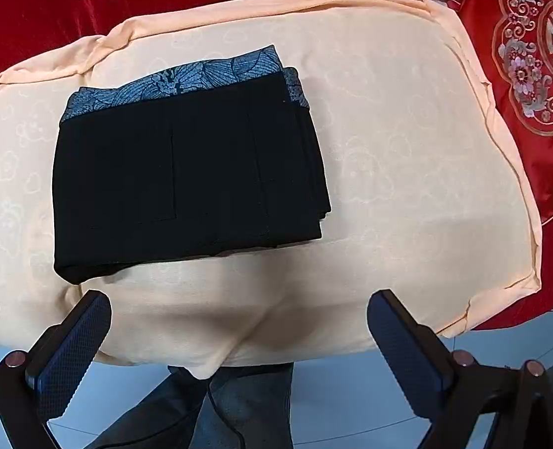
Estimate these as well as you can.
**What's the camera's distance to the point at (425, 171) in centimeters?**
33.1cm

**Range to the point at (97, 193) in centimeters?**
25.9cm

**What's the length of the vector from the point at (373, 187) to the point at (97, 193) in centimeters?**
28.7cm

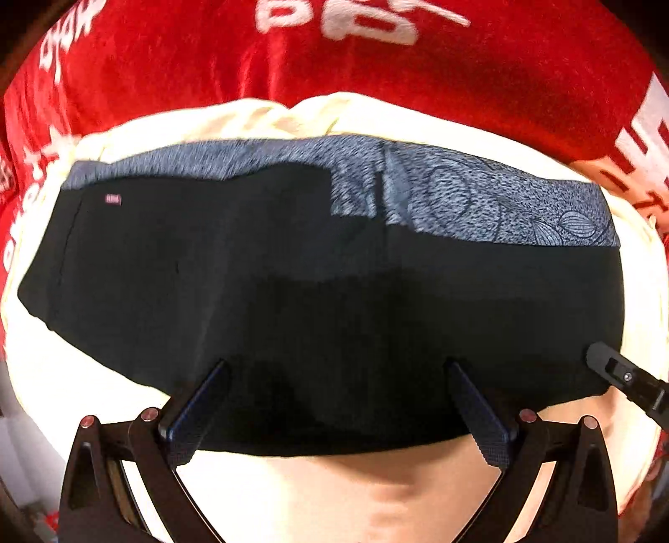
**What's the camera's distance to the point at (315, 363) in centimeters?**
14.6cm

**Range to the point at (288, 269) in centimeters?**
16.6cm

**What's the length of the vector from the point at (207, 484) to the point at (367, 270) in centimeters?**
20.4cm

